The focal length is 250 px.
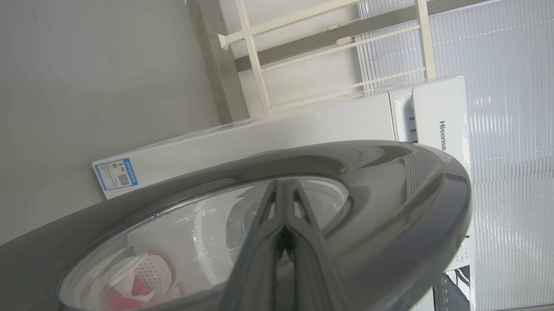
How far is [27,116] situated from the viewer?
1.665 ft

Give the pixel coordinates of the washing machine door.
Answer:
[408, 191]

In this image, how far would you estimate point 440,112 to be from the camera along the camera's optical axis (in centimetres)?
42.3

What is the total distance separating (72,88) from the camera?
0.608 meters

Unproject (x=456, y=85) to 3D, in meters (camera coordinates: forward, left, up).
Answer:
(0.403, -0.301, 0.118)

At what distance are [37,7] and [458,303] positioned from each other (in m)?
1.144

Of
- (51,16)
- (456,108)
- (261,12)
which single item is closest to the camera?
(456,108)

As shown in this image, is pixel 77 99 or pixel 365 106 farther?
pixel 77 99

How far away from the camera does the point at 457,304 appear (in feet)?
1.742

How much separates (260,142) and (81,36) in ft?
1.941

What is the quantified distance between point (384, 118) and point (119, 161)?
1.848ft

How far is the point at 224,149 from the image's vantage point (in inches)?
19.13

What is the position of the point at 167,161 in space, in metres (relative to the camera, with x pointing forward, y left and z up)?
(0.533, 0.229, -0.014)

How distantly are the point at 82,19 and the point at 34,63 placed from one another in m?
0.204

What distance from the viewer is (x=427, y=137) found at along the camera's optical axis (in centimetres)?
43.5

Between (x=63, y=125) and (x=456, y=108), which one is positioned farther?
(x=63, y=125)

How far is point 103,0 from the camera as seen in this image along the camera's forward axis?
0.716m

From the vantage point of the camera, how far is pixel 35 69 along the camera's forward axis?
1.734 ft
